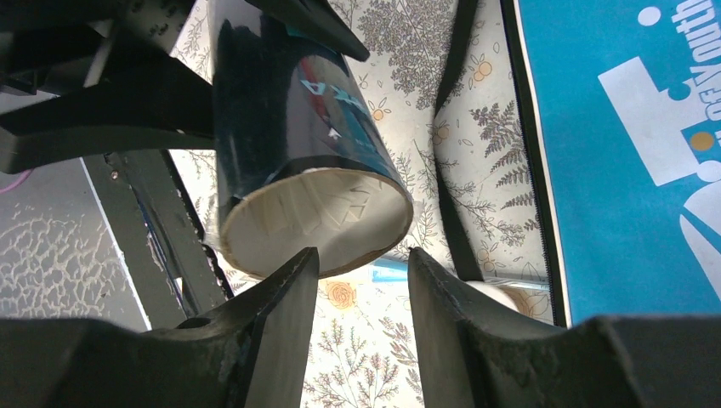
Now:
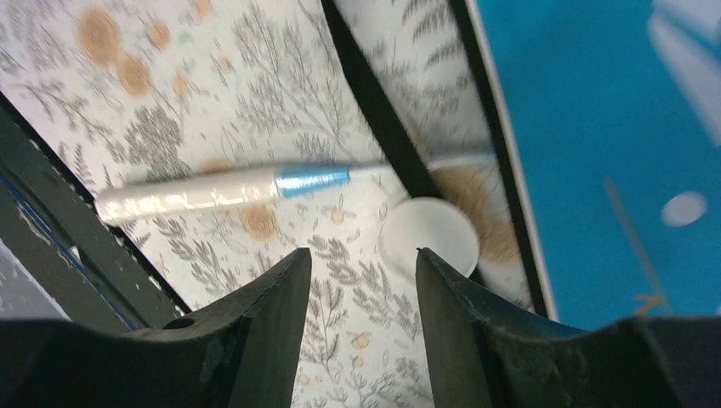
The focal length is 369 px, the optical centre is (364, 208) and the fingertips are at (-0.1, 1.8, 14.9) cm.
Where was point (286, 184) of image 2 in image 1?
[376, 272]
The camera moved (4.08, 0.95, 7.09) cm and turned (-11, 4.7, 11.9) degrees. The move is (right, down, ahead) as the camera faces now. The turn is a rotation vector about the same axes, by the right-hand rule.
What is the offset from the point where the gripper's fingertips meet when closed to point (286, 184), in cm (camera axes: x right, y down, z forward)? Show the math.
Same point in image 1: (376, 272)
Lens distortion: small
Without the rotation = (376, 272) rotated by (11, -4.7, -11.9) degrees = (351, 200)
Disparity in x = 351 - 286 = 65 px
Pixels from centre = 351 - 364 = -13 px
Depth = (focal length · move right - pixels from centre · move ahead) / disparity = (369 · 4.08 - (-13) · 7.09) / 65 = (1505.52 - (-92.17)) / 65 = 1597.69 / 65 = 24.6 cm
Right of the camera = (x - centre x) · depth / focal length = (286 - 364) · 24.6 / 369 = -5.2 cm
Down from the camera = (y - centre y) · depth / focal length = (184 - 208) · 24.6 / 369 = -1.6 cm
Offset = (right, down, depth) - fingertips = (-5.2, -1.6, 24.6) - (-0.1, 1.8, 14.9) = (-5.1, -3.4, 9.7) cm
Between the fingers? no
